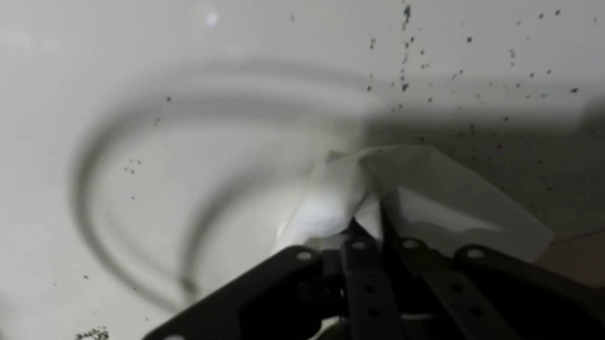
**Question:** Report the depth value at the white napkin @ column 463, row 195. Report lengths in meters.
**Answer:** About 0.148 meters.

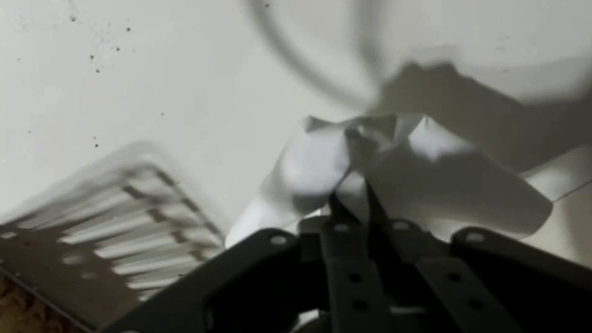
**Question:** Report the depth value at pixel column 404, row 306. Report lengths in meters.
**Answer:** About 0.110 meters.

